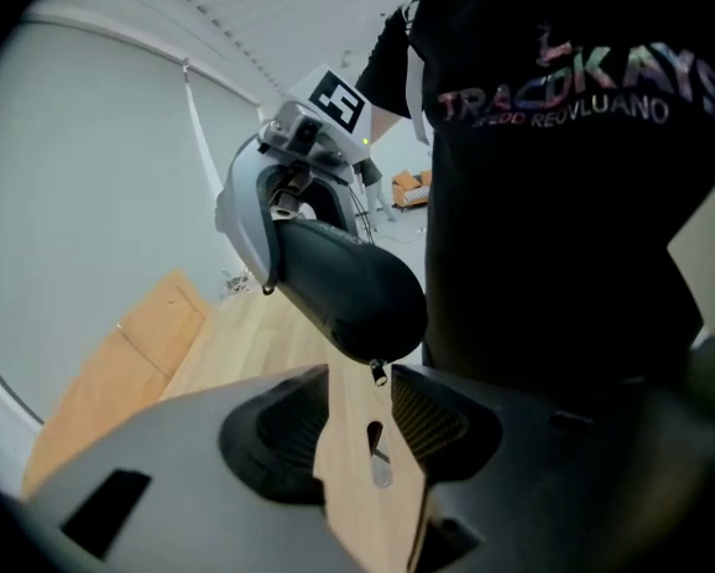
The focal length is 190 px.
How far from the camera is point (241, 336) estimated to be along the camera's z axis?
1.906 ft

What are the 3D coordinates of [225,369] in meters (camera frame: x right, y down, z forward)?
(-0.392, 0.254, 0.471)

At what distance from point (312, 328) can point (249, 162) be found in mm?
487

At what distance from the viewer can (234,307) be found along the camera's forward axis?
0.74 meters

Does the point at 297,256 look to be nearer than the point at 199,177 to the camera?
Yes

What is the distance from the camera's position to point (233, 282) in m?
1.27

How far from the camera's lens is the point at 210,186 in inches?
45.72

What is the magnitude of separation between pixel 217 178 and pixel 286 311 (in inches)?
59.54

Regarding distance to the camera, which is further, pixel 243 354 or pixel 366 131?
pixel 243 354

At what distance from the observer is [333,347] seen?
0.47m

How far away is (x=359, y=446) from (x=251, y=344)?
0.44 metres

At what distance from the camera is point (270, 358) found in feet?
1.57

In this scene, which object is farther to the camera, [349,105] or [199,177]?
[199,177]

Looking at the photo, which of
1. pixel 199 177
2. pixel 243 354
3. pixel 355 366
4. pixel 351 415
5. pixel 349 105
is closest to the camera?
pixel 349 105

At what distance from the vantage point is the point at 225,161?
1.33 metres

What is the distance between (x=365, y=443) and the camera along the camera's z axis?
27.2 cm

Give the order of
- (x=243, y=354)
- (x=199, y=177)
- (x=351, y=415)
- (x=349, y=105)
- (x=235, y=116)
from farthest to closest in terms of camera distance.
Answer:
(x=235, y=116)
(x=199, y=177)
(x=243, y=354)
(x=351, y=415)
(x=349, y=105)

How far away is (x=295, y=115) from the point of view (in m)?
0.11

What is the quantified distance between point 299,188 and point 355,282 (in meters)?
0.13

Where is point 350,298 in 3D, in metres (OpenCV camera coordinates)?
(-0.003, 0.006, 0.086)

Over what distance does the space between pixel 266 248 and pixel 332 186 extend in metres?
0.09

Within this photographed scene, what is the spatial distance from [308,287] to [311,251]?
0.064 ft

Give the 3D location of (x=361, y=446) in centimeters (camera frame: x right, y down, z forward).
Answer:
(0.7, 27.5, 26.9)
